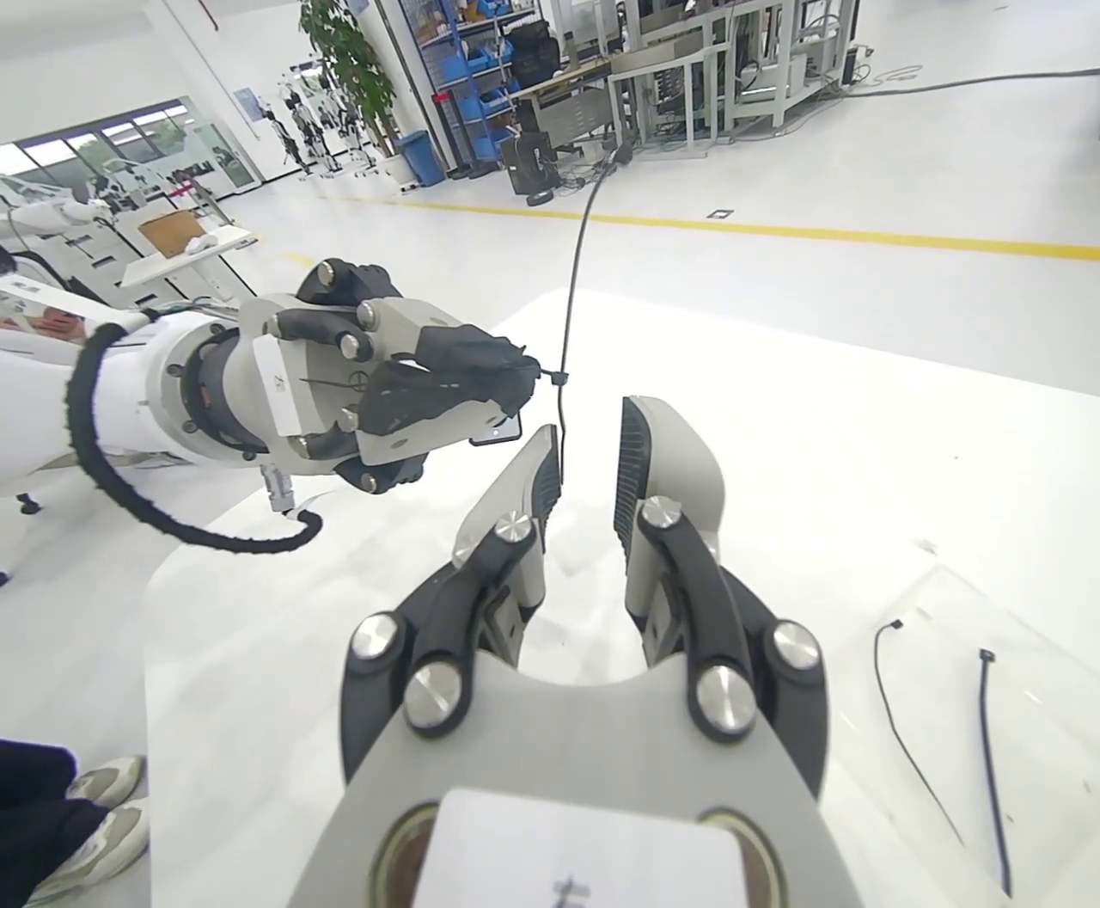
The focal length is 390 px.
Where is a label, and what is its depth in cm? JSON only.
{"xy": [498, 849], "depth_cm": 4.3}
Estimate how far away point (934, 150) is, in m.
2.20
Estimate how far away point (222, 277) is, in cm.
242.4
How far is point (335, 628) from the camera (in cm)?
28.4
